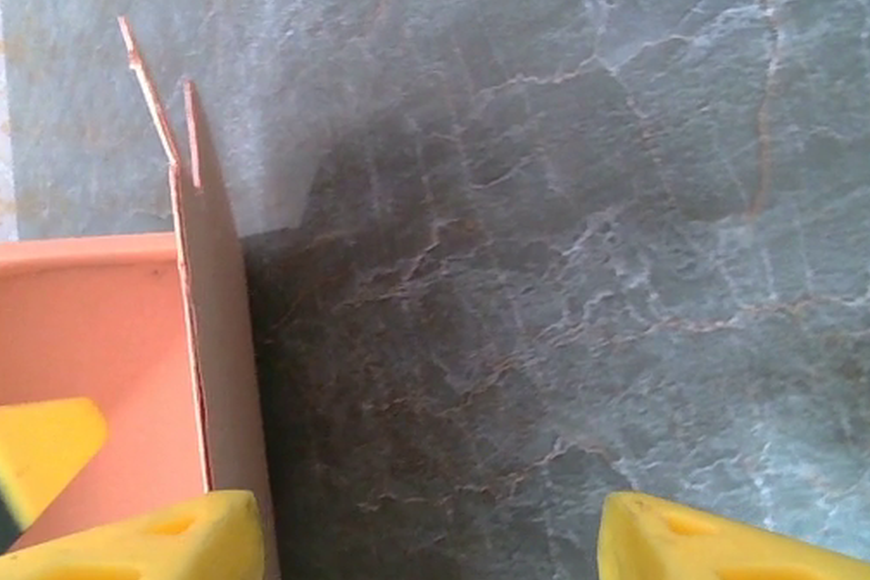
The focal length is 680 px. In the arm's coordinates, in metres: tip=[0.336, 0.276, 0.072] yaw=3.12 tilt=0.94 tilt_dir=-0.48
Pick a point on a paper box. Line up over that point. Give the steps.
Paper box: at (57, 328)
Where the gripper would land: (650, 440)
Gap right in the image ≈ -0.182 m
Gap up in the image ≈ 0.004 m
Image right, in the arm's axes = (cos(yaw), sin(yaw)) = (cos(3.12), sin(3.12)) = (-1.000, 0.022)
Image up, in the arm's axes = (-sin(yaw), cos(yaw)) = (-0.022, -1.000)
Move = gap right * image right + gap up * image up = -0.182 * (-1.000, 0.022) + 0.004 * (-0.022, -1.000) = (0.182, -0.008) m
New position = tip + move = (0.336, 0.276) + (0.182, -0.008) = (0.518, 0.268) m
Distance to move = sqrt(0.182^2 + (-0.008)^2) = 0.182 m
Lined up before moving (within 0.02 m)? 0.182 >= 0.02, so no
